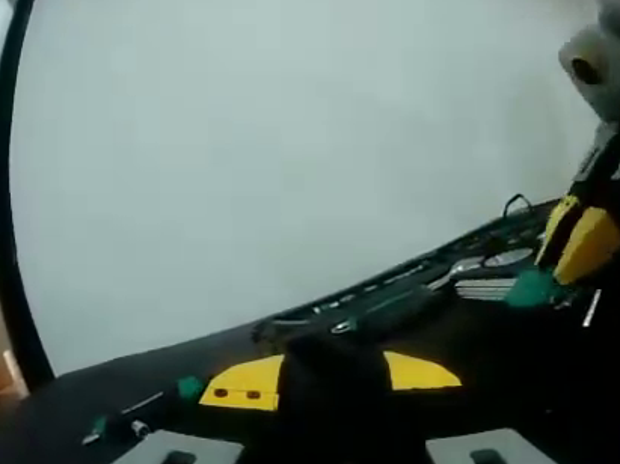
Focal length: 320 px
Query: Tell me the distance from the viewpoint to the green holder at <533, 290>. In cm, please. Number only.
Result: 16
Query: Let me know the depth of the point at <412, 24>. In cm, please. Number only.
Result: 81
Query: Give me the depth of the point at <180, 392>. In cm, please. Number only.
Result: 26
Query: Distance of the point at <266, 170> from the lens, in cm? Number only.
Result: 65
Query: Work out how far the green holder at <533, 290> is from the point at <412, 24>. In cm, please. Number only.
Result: 96
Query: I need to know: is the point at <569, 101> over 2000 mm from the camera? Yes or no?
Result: no
